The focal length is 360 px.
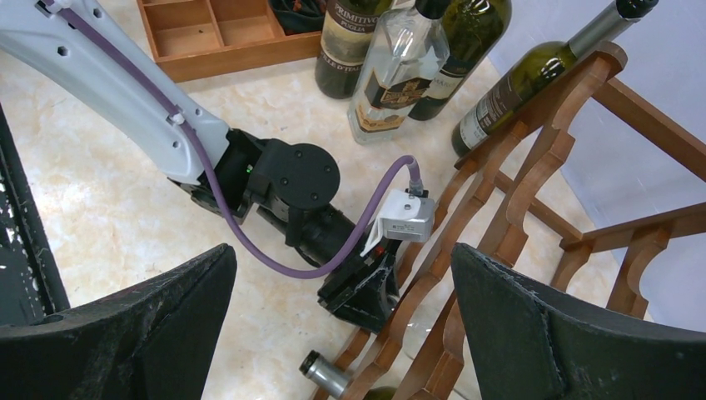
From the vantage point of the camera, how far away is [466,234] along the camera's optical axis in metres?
0.527

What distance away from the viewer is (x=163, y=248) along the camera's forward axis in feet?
1.430

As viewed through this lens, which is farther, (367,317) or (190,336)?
(367,317)

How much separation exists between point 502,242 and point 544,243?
14.52 inches

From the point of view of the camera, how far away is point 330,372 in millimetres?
395

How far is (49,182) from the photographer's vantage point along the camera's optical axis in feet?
1.411

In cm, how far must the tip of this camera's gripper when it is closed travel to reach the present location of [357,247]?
19.9

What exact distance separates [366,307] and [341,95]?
0.314 m

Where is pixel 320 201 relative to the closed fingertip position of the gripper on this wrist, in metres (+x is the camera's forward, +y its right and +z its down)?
(0.151, -0.023, -0.022)

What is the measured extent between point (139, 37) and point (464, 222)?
511 mm

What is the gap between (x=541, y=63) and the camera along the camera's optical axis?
0.388m

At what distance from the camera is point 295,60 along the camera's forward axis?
0.549 m

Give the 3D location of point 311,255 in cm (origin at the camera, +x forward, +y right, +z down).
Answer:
(36.6, -4.2, 5.4)

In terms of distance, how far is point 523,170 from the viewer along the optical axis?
0.291m

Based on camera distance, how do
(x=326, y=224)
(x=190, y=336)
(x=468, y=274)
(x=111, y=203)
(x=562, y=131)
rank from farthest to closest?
1. (x=111, y=203)
2. (x=326, y=224)
3. (x=562, y=131)
4. (x=468, y=274)
5. (x=190, y=336)

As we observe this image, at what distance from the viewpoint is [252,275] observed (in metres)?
0.448

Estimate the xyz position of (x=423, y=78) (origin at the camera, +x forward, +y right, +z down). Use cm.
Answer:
(38.9, 7.6, -13.4)

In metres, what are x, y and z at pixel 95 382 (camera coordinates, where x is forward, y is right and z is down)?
(0.067, -0.048, 0.034)

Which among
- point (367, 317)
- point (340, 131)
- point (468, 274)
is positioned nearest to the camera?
point (468, 274)

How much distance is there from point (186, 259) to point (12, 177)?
0.225m

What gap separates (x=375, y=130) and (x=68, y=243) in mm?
400

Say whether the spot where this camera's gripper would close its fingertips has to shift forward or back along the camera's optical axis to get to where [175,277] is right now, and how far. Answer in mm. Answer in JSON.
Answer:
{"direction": "back", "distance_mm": 46}

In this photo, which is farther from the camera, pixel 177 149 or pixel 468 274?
pixel 177 149

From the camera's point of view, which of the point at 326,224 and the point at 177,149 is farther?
the point at 326,224

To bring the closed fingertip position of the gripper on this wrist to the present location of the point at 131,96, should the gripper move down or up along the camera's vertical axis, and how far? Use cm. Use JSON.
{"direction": "up", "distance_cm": 9.6}

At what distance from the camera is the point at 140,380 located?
0.081m

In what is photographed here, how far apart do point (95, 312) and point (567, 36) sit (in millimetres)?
641
